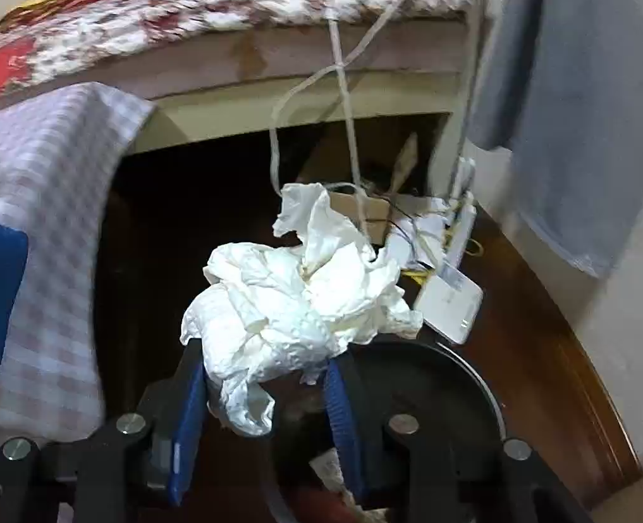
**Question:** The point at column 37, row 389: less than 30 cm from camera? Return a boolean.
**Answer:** True

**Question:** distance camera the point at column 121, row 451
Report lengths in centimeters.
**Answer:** 6.3 cm.

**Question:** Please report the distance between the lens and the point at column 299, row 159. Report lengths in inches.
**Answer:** 37.2 in.

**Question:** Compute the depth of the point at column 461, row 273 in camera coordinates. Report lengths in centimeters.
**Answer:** 74.2 cm.

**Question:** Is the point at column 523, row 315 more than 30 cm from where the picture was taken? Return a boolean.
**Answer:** True

